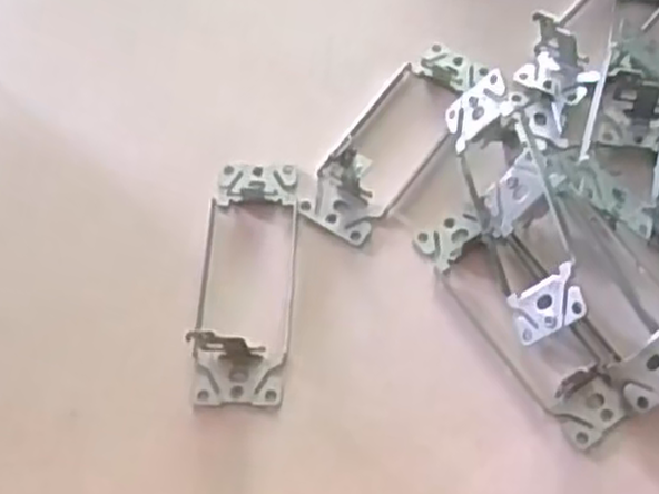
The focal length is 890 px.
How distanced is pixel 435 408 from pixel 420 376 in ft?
0.045

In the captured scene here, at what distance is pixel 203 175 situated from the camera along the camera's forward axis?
1.249 ft

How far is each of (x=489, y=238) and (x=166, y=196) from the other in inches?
5.35

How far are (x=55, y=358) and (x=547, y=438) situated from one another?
18.9 cm

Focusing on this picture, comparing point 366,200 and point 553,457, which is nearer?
point 553,457

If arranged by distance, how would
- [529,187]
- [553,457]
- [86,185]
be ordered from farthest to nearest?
[86,185], [529,187], [553,457]

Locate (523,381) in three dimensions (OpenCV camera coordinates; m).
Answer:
(0.073, 0.050, 0.329)

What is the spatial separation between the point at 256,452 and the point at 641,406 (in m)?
0.140

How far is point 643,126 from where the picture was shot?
1.205 feet

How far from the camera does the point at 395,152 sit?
0.375 meters

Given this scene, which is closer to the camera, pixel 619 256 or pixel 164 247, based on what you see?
pixel 619 256

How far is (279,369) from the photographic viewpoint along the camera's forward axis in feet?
1.112

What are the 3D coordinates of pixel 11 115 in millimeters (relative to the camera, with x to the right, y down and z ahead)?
(-143, -60, 409)

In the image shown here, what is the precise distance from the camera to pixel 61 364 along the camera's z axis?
349 millimetres

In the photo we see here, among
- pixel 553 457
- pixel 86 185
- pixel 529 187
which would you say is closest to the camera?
pixel 553 457

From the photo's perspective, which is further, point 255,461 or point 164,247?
point 164,247

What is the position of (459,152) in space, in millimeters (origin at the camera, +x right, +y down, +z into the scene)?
(54, -39, 368)

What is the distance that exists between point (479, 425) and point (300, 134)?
0.148m

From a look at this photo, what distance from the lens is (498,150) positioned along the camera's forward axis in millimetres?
365

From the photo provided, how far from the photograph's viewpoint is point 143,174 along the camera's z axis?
0.386m

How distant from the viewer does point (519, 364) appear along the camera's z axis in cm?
33.1

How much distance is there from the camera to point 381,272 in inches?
13.97

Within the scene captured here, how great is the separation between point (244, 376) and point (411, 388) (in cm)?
6.3
